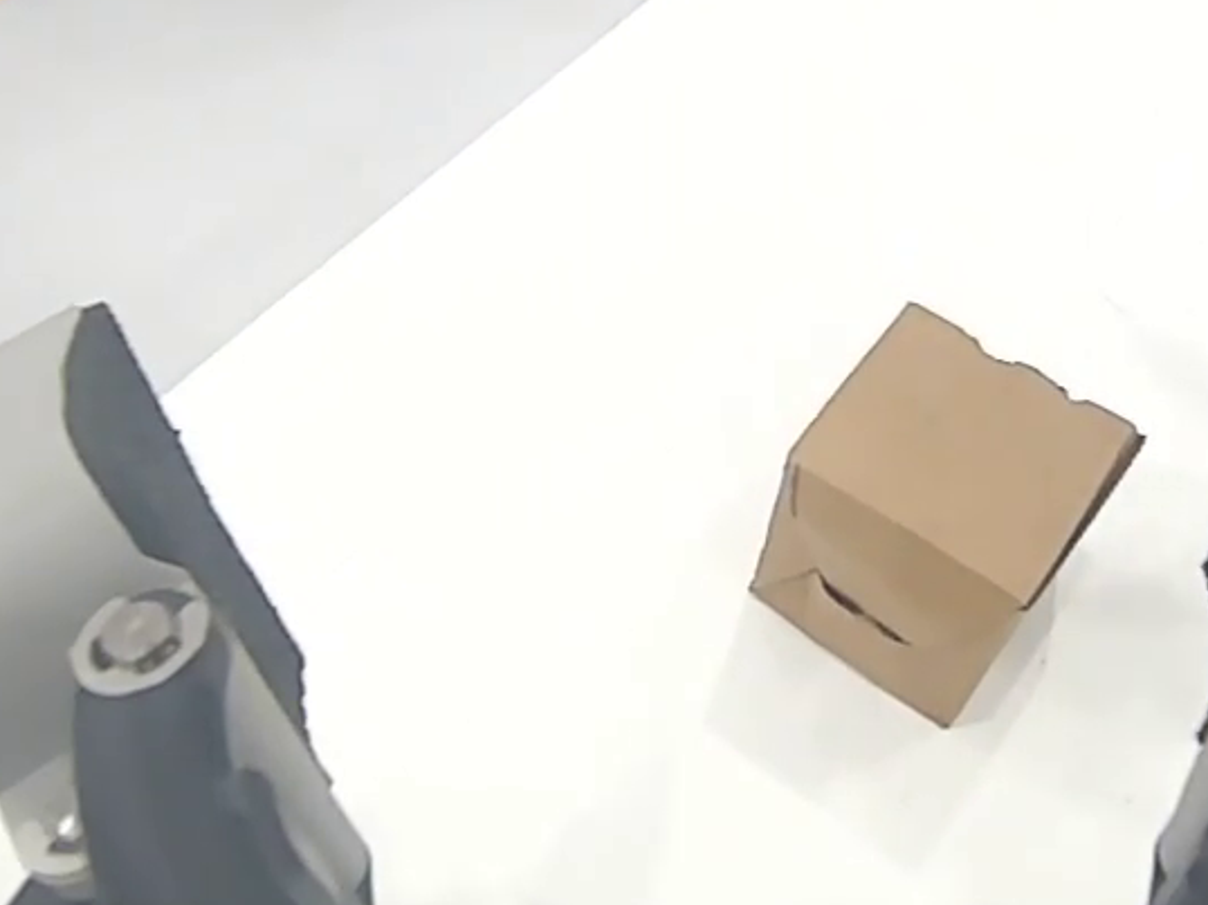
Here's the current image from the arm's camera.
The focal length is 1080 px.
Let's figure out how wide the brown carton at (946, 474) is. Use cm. around 7.8 centimetres
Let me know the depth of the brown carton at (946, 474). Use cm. around 30.6 centimetres
